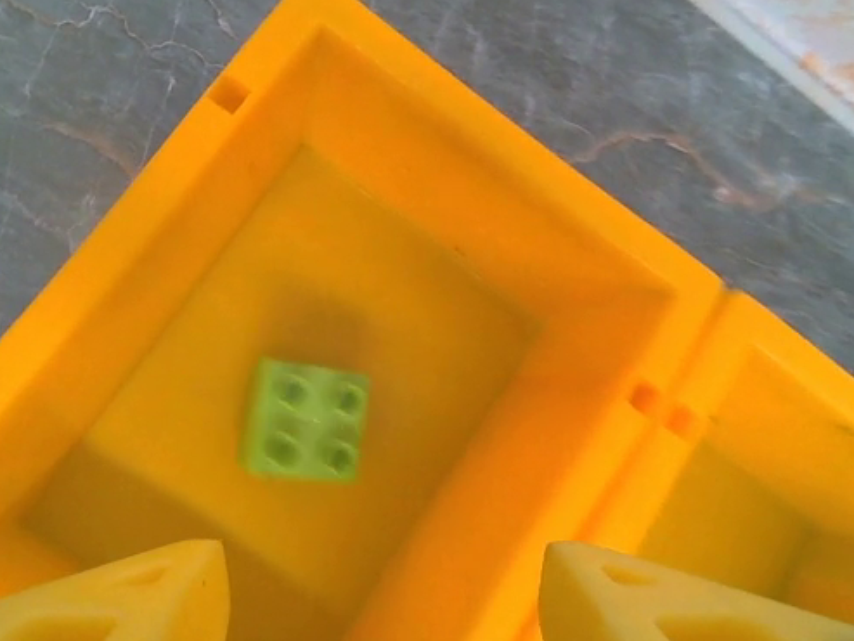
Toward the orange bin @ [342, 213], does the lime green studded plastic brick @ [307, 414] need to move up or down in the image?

Up.

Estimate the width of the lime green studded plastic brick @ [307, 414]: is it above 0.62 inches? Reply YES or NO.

YES.

